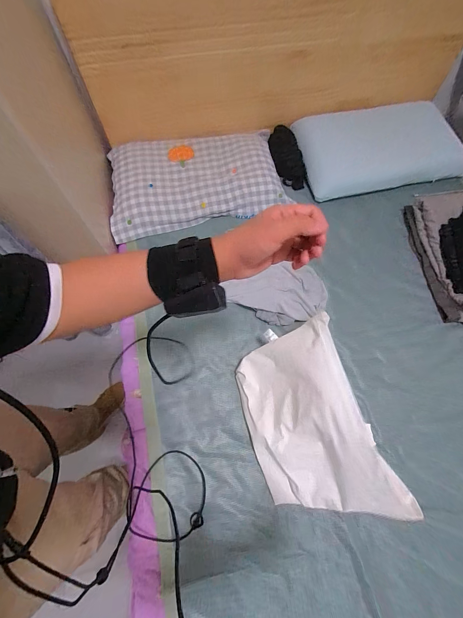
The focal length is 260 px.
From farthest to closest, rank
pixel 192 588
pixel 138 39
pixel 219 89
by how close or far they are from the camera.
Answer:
pixel 219 89 → pixel 138 39 → pixel 192 588

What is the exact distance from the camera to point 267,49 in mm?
944

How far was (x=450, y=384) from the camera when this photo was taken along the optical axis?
0.837 meters

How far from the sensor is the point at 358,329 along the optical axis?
893 mm

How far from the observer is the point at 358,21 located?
0.925m

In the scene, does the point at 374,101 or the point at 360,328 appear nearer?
the point at 360,328

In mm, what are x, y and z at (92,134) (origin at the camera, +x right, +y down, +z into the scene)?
(-560, -704, 1063)

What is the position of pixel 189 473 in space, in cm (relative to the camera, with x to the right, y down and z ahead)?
(-11.5, 45.0, 72.3)

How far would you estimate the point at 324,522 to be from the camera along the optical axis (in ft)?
2.229

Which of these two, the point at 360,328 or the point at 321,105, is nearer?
the point at 360,328

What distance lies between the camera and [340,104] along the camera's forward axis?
1.152 m

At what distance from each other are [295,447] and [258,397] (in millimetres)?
155

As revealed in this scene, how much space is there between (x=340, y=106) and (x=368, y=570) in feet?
5.270

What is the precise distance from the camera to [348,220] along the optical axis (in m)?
1.027

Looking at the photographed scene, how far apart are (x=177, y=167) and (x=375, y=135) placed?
86.4 cm

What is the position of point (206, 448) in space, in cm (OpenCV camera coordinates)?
(-7.0, 39.4, 74.5)

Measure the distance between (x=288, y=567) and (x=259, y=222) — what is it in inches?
32.12

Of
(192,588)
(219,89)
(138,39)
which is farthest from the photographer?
(219,89)

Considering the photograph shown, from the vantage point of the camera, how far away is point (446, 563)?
2.088 feet

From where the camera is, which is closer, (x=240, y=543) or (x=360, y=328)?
(x=240, y=543)

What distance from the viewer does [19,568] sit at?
0.331 m

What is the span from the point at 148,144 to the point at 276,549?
1.438m

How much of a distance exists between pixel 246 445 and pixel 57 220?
2.684 ft
